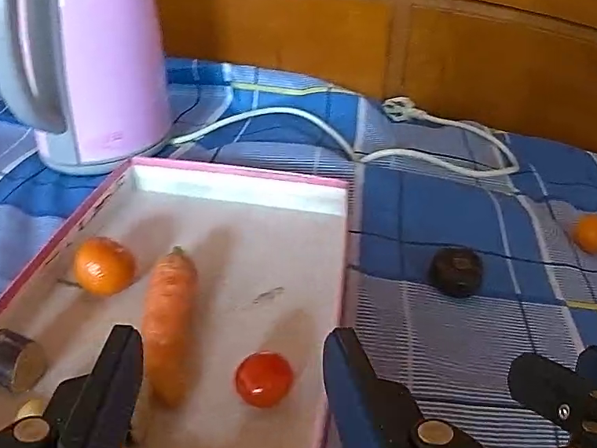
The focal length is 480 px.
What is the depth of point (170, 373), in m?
0.24
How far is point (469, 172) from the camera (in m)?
0.41
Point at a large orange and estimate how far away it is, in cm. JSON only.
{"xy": [101, 260], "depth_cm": 28.7}
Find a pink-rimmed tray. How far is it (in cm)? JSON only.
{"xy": [263, 235], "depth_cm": 35.5}
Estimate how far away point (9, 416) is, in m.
0.22
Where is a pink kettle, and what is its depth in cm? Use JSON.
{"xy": [71, 26], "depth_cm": 36.5}
